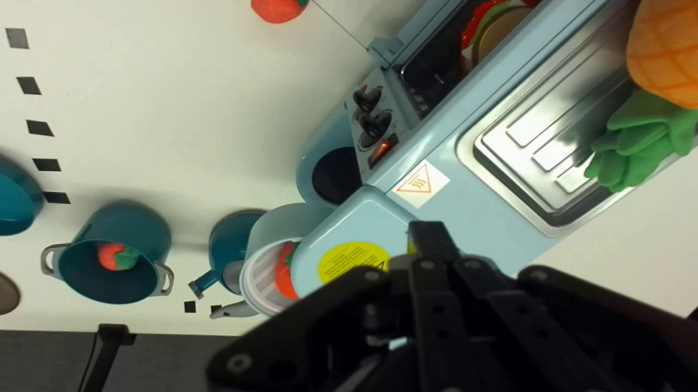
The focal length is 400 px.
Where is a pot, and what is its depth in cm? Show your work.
Pixel: (131, 224)
Edges: (107, 303), (118, 201)
Apparent size = sqrt((118 - 107)^2 + (303 - 201)^2) = 103 px
True size ≈ 13.6 cm
Distance = focal length * true size / apparent size = 400 * 13.6 / 103 = 52.8 cm
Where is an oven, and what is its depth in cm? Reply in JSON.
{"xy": [480, 223], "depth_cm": 33.3}
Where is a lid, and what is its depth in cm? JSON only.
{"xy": [376, 217], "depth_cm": 31.1}
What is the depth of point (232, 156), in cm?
51.0
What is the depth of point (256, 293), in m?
0.390
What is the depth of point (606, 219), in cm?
63.1
